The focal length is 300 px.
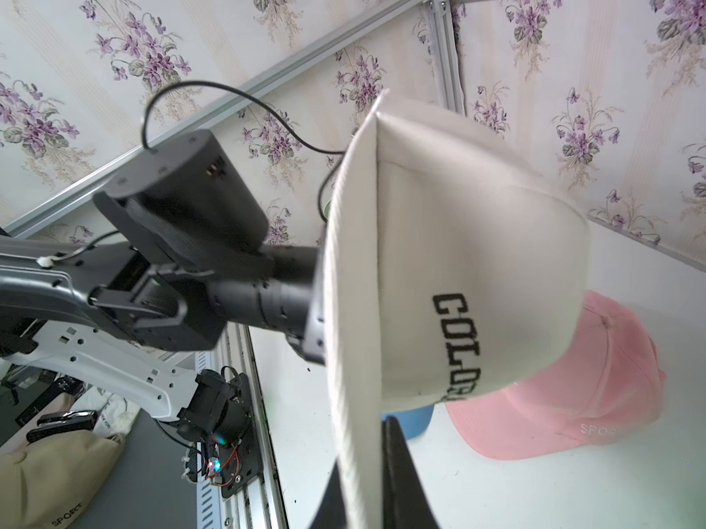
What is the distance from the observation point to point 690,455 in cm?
31.3

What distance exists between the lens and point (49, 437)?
0.62m

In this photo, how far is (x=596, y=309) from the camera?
0.35 meters

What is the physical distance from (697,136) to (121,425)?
3.656 feet

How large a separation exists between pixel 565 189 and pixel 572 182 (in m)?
0.02

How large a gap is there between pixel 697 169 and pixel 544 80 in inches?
10.88

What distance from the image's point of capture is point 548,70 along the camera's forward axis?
524 millimetres

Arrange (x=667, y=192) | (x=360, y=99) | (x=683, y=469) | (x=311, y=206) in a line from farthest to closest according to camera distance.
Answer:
(x=311, y=206)
(x=360, y=99)
(x=667, y=192)
(x=683, y=469)

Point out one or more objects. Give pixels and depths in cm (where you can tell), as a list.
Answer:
- table (697, 366): 35.7 cm
- beige cap (46, 481): 54.2 cm
- white cap (468, 255)
- pink cap (583, 389): 32.3 cm

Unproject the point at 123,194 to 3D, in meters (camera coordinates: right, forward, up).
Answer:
(-0.103, 0.140, 0.030)

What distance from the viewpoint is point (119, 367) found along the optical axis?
39.6 cm

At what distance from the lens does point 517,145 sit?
2.191ft

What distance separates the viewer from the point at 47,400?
0.78 metres

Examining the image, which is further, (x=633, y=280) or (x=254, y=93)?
(x=254, y=93)

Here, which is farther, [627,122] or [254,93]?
[254,93]

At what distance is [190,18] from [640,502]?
881mm

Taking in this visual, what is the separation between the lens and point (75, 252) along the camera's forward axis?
23.8 cm

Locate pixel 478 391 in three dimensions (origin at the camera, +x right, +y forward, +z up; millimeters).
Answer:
(56, 128, -52)
